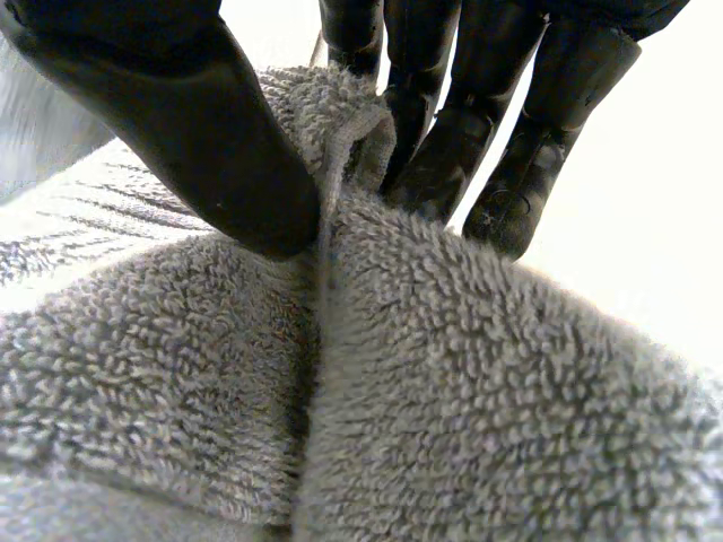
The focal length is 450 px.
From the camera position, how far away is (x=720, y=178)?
20.68 inches
